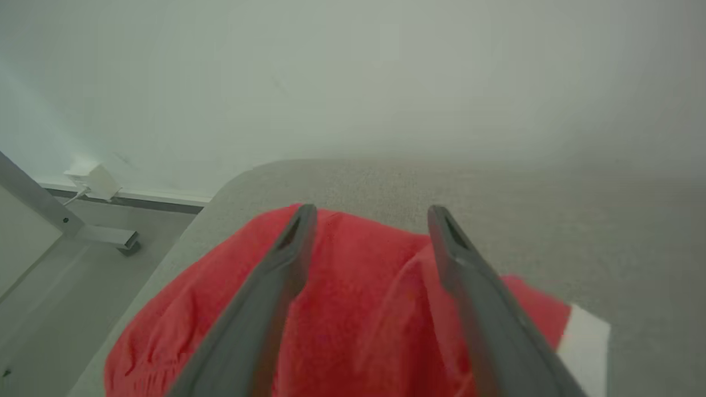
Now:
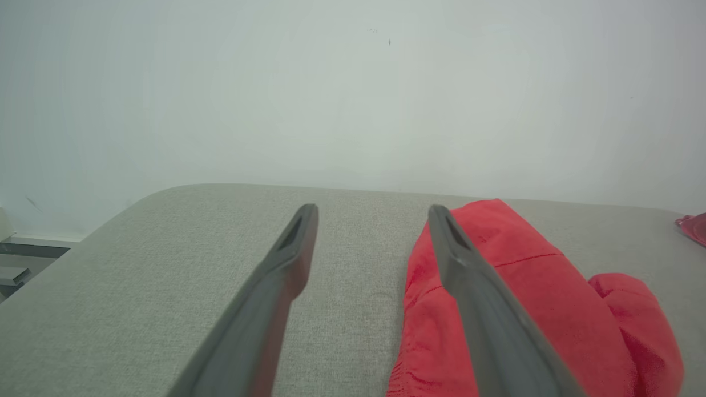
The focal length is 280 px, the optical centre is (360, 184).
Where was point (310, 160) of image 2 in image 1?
[441, 125]
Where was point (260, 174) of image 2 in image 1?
[366, 143]
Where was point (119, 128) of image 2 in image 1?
[189, 83]
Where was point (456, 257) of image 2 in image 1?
on the gripper
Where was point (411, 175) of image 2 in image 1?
[607, 151]
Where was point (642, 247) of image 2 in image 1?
out of view
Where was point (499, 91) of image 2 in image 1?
out of view
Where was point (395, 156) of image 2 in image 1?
[589, 121]
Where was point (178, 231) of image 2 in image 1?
hidden
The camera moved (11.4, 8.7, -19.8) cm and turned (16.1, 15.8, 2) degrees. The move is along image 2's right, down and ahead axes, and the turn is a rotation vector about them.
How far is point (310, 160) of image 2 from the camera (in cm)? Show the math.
Match in image 1: (441, 125)
Lens distortion: small
Corrected for the turn = (441, 125) rotated by (-16.1, -15.8, -2) degrees = (360, 204)
Parallax in x = 360 - 310 = 50 px
Pixels from centre = 360 - 360 = 0 px
Depth = (focal length × move right - pixels from centre × move ahead) / parallax = (280 × 11.4 - 0 × (-19.8)) / 50 = (3192 - 0) / 50 = 3192 / 50 = 63.8 cm
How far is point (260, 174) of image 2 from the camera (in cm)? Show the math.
Match in image 1: (366, 143)
Lens distortion: small
Corrected for the turn = (366, 143) rotated by (-16.1, -15.8, -2) degrees = (287, 224)
Parallax in y = 224 - 174 = 50 px
Pixels from centre = 224 - 184 = 40 px
Depth = (focal length × move down - pixels from centre × move ahead) / parallax = (280 × 8.7 - 40 × (-19.8)) / 50 = (2436 - (-792)) / 50 = 3228 / 50 = 64.6 cm
